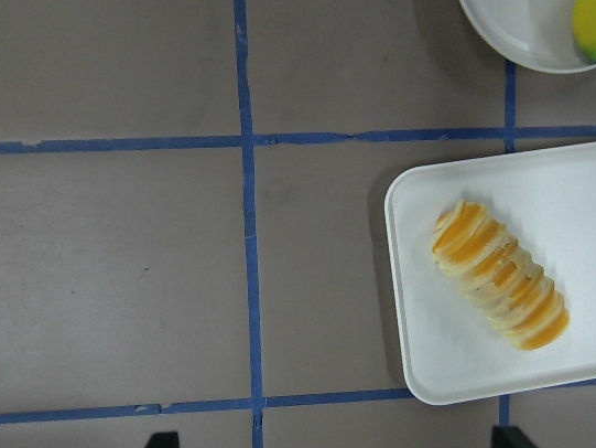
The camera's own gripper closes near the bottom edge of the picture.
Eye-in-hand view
distance left right from fingers to the tray at (x=570, y=200) (mm)?
Answer:
Estimate: 243 millimetres to the right.
Along the approach direction, how far must the gripper still advance to reach the tray at (x=570, y=200) (mm)?
Answer:
326 millimetres.
Need the vertical delta between the gripper's pointing axis and the tray at (x=570, y=200) in gripper coordinates. Report lengths in mm.
Answer:
Go 73 millimetres up.
